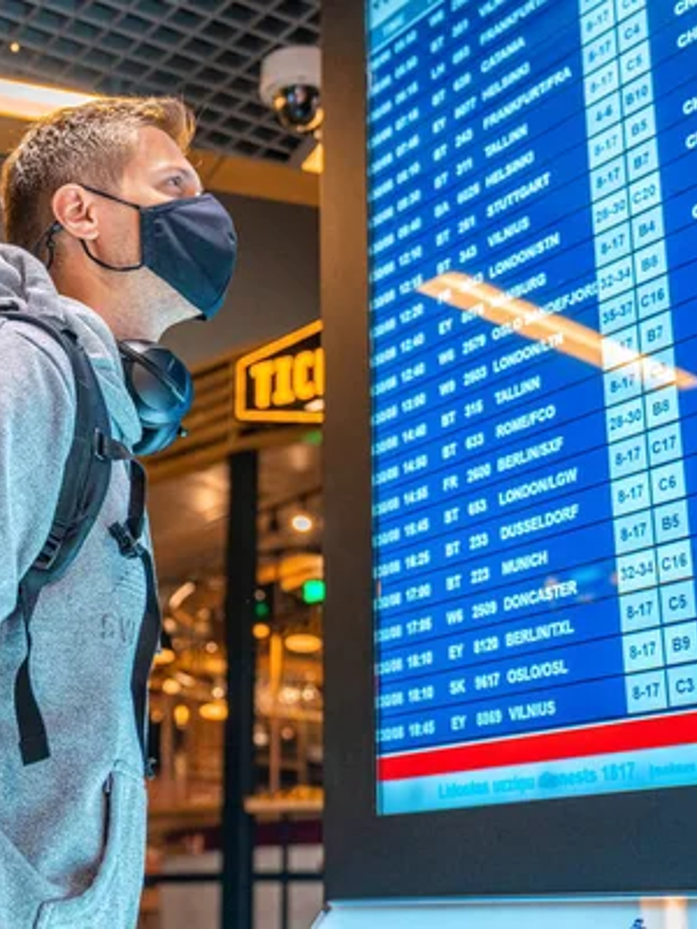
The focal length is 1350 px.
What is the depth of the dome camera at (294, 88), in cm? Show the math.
Endpoints: (296, 44), (296, 133)
Physical size ≈ 24.2 cm
Size in pixels = 133 - 44 = 89 px
Depth = focal length · physical size / size in pixels = 1350 · 24.2 / 89 = 367.1 cm
